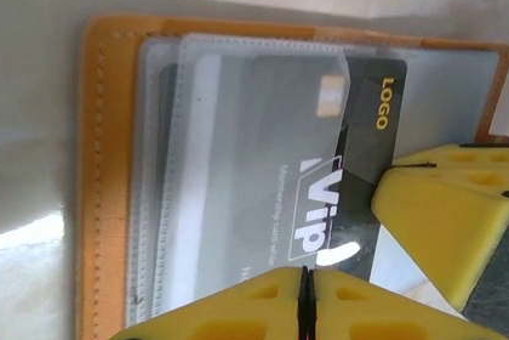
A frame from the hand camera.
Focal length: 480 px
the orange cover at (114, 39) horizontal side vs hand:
Left
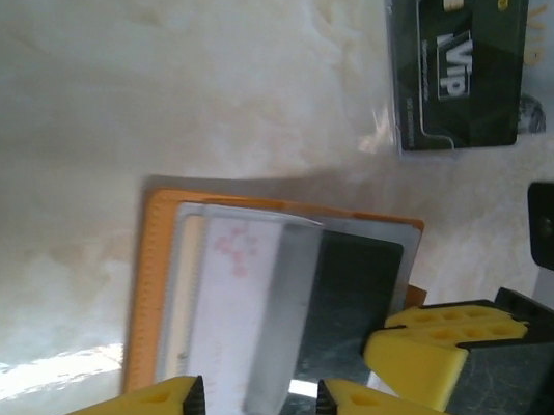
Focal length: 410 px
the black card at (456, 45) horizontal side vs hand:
Right
